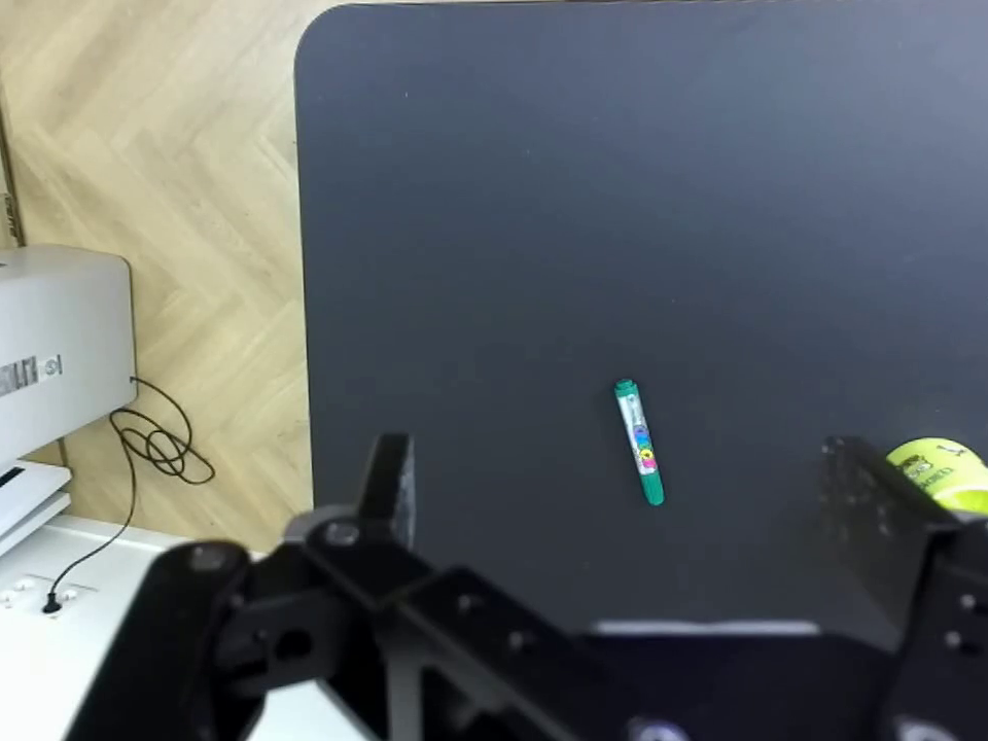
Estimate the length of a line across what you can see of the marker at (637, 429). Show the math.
Actual span ≈ 12.1 cm
Opposite edges: (623, 379), (658, 505)
Apparent span = sqrt((658 - 623)^2 + (505 - 379)^2) = 131 px
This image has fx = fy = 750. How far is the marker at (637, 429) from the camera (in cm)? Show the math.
Distance = focal length * actual span / apparent span = 750 * 12.1 / 131 = 69.3 cm
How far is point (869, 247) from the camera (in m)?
0.590
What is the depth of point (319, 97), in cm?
65.4
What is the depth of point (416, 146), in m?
0.648
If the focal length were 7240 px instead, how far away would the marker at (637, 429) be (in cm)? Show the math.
Distance = focal length * actual span / apparent span = 7240 * 12.1 / 131 = 668.7 cm
